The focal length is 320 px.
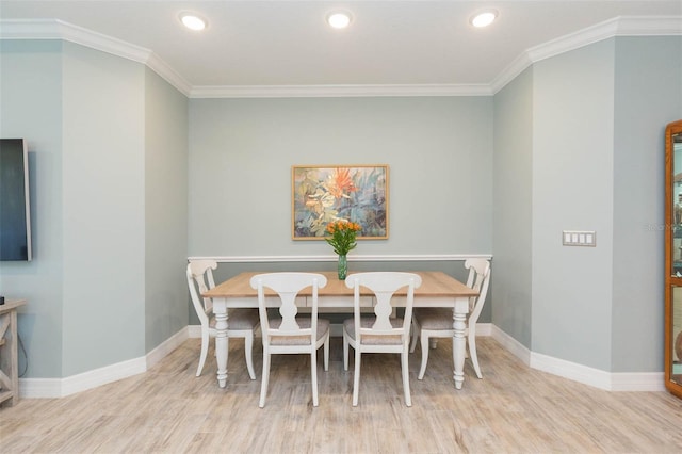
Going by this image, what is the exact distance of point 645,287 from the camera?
240 centimetres

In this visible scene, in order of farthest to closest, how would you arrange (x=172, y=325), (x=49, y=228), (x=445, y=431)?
(x=172, y=325) > (x=49, y=228) > (x=445, y=431)

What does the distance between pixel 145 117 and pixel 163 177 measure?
1.82ft

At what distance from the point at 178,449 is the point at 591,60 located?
3.95 meters

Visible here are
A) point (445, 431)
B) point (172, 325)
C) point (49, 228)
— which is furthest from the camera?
point (172, 325)

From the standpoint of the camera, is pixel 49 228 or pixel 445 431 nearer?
pixel 445 431

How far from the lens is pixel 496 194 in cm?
346

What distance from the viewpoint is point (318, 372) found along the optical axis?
2.71m

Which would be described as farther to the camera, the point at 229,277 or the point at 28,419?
the point at 229,277

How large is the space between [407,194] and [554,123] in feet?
4.80

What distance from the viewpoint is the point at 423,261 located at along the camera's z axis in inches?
140

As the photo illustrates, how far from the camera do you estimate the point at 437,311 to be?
2.77 meters

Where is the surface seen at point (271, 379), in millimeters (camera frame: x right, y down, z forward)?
(-572, 1254, 2604)

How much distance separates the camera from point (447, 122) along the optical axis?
3.53 meters

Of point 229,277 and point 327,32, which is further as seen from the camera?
point 229,277

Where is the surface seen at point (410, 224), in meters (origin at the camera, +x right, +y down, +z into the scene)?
(0.78, -0.03, 3.55)

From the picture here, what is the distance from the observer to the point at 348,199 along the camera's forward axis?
3506 millimetres

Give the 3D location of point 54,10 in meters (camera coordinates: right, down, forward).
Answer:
(-2.01, -1.53, 2.23)

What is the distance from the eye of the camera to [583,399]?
229 centimetres

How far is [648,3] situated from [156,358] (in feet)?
15.6

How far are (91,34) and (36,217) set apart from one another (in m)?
1.47

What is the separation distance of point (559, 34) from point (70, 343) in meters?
4.50

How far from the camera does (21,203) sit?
2.28 meters
